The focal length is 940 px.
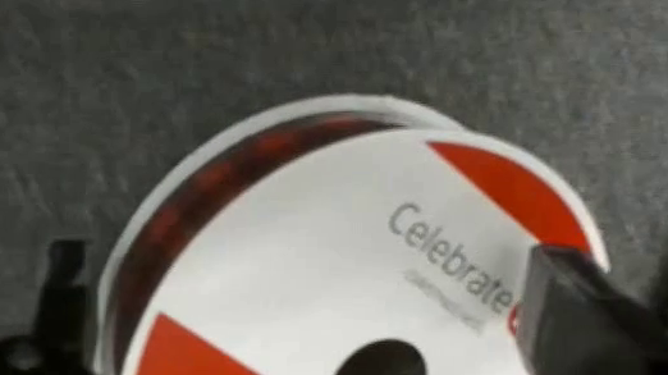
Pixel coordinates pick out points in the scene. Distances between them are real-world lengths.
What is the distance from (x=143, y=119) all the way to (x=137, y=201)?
0.054 ft

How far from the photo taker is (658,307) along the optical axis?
0.807ft

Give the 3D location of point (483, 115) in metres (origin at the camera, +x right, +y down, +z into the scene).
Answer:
(0.030, -0.015, 0.206)

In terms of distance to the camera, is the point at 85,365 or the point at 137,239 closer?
the point at 85,365

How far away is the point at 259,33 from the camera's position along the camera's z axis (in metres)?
0.177

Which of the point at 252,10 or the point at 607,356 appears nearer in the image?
the point at 607,356

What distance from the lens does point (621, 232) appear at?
23.3 cm

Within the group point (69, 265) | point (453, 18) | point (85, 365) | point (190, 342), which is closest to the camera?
point (85, 365)

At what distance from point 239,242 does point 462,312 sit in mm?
49

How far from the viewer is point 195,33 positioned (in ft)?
0.562

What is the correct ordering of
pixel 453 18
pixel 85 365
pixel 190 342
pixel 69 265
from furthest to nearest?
1. pixel 453 18
2. pixel 190 342
3. pixel 69 265
4. pixel 85 365

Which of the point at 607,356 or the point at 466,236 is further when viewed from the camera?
the point at 466,236

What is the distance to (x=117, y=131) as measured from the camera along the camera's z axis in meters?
0.171

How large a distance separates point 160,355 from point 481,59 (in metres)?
0.090

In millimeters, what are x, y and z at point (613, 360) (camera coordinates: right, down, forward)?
(39, 25, 146)

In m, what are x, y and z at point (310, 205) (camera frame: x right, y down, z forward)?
(-0.004, 0.003, 0.163)

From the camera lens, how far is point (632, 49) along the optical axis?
216 mm

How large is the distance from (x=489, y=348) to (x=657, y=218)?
0.067 m

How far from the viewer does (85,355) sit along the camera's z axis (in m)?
0.123

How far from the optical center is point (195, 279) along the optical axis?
160 mm

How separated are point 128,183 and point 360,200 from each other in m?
0.044

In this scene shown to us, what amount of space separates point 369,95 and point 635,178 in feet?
0.237

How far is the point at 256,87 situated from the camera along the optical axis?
0.180 metres
